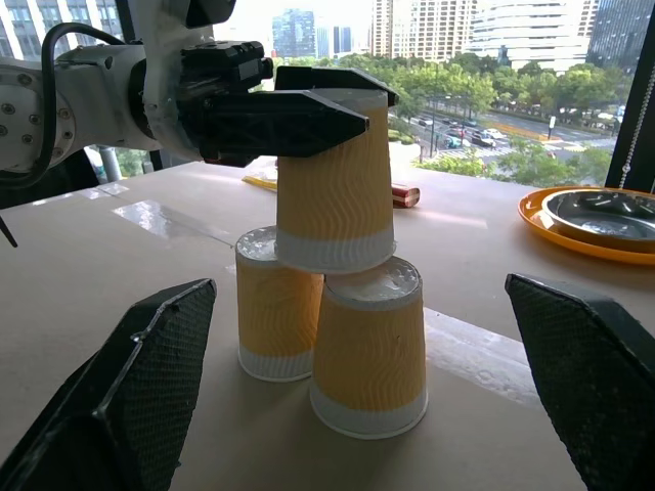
The distance of the spot at <374, 413> from the top yellow-tan paper cup at <336, 185> is about 12.7 cm.
In the real scene, the spot at <158, 332> and the spot at <336, 358> are separated by 16.4 cm, point to point.
The range from the camera to the top yellow-tan paper cup at <336, 185> is 19.0 cm.
The range from the camera to the spot at <158, 332> is 7.2 cm.
